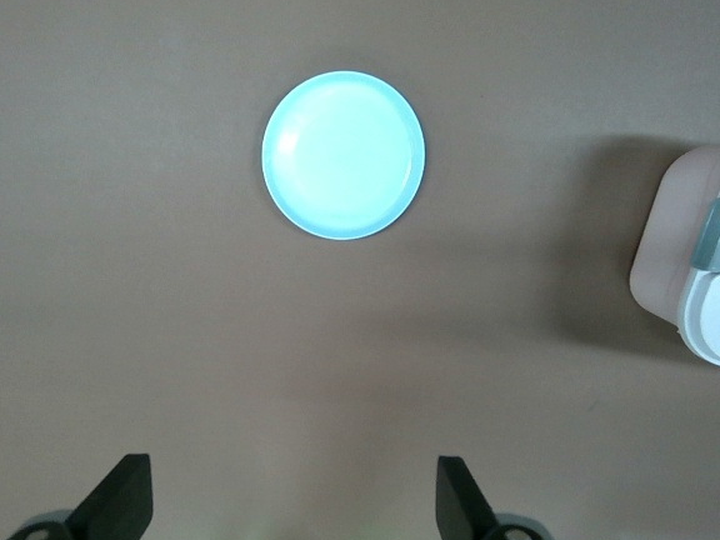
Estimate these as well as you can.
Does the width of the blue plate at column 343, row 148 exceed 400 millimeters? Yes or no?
No.

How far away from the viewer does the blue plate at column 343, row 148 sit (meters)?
0.557

